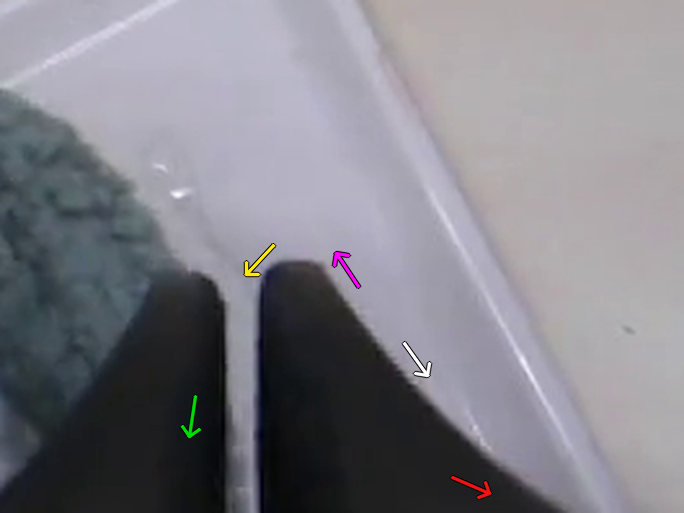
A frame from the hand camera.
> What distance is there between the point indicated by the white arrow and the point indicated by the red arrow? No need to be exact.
8 inches
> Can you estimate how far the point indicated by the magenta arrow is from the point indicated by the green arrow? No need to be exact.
8 inches
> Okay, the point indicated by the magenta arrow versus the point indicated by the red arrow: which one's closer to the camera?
the point indicated by the red arrow
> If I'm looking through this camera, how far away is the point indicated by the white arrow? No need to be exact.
11 inches
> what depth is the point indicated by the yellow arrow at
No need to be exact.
12 inches
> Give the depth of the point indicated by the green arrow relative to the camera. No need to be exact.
3 inches
